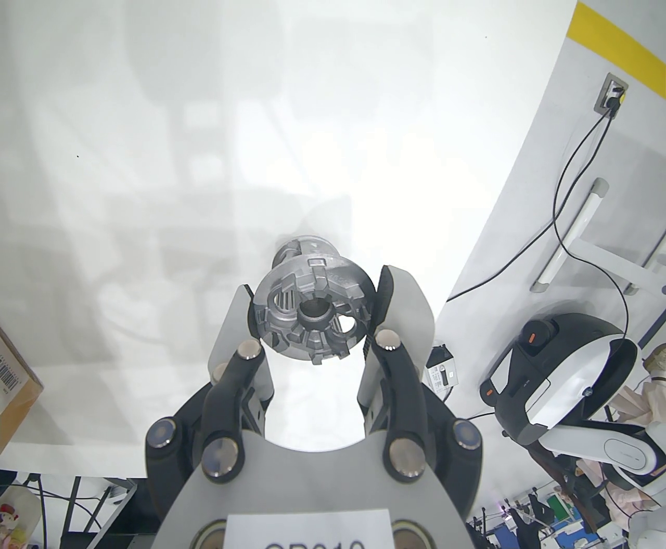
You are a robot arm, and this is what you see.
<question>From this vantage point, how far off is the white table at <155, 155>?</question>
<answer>12.4 centimetres.</answer>
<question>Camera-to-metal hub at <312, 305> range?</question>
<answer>10.4 centimetres.</answer>
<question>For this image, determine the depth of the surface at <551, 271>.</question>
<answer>98.3 centimetres.</answer>
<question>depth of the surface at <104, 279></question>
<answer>15.4 centimetres.</answer>
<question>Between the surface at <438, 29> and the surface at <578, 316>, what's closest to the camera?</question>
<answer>The surface at <438, 29>.</answer>
